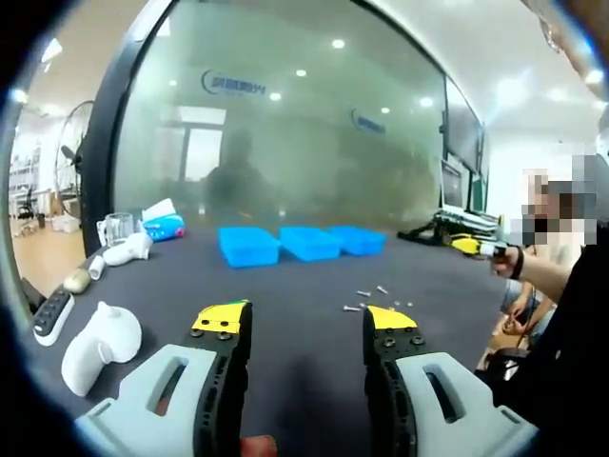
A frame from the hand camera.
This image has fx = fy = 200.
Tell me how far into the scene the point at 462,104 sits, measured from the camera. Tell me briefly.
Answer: 29.1 inches from the camera.
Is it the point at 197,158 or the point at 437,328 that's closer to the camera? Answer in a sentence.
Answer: I'd say the point at 437,328.
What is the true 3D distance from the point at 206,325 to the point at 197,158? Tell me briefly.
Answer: Looks like 25.3 inches.
